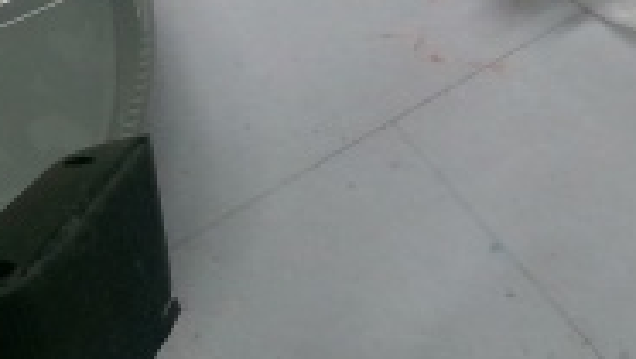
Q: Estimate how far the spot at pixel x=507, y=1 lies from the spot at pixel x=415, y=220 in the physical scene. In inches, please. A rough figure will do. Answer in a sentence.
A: The Euclidean distance from the spot at pixel x=415, y=220 to the spot at pixel x=507, y=1 measures 3 in.
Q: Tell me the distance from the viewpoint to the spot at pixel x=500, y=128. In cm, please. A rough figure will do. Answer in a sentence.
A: Along the camera's viewing axis, the spot at pixel x=500, y=128 is 18 cm out.
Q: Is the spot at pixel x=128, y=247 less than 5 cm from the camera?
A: no
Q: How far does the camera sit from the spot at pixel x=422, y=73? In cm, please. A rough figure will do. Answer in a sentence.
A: From the lens, the spot at pixel x=422, y=73 is about 20 cm away.
